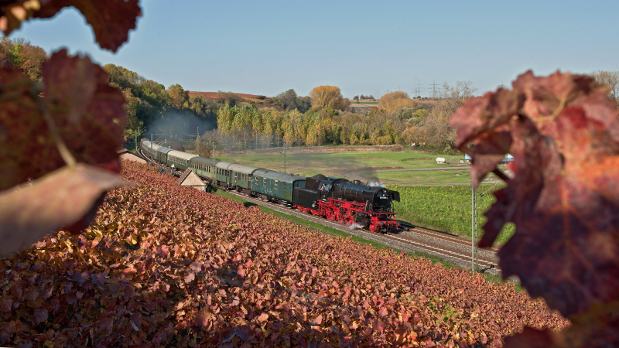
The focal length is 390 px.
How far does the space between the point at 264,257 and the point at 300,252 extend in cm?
282

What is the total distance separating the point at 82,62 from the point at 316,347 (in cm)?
447

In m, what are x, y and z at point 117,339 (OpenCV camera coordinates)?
(-1.99, 1.72, 4.03)

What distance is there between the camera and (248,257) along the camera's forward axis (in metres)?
7.82

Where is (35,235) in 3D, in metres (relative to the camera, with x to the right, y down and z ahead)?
(-0.40, 0.09, 0.56)

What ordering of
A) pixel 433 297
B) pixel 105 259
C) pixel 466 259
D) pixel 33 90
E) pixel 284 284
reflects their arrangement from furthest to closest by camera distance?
pixel 466 259 > pixel 433 297 > pixel 284 284 > pixel 105 259 > pixel 33 90

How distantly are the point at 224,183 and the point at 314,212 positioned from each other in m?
14.5

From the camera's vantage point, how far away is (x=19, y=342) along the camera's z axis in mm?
3621

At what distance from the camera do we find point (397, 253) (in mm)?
21453

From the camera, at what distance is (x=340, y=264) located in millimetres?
11250

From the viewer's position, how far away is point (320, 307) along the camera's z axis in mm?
5797

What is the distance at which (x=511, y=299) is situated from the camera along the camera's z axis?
46.8 feet

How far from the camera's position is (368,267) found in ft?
41.2

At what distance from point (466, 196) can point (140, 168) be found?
35.3m

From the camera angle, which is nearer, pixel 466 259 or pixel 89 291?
pixel 89 291

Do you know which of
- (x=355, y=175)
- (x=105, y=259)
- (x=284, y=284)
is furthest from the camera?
(x=355, y=175)

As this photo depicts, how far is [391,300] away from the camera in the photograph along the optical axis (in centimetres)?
728

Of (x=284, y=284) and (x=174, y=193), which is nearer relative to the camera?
(x=284, y=284)

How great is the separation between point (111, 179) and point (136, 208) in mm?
9225

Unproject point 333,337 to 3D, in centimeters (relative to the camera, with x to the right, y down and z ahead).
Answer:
(31, 212, 501)

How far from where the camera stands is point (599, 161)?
0.62 metres

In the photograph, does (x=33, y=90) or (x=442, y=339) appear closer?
(x=33, y=90)

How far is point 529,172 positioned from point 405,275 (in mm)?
13951
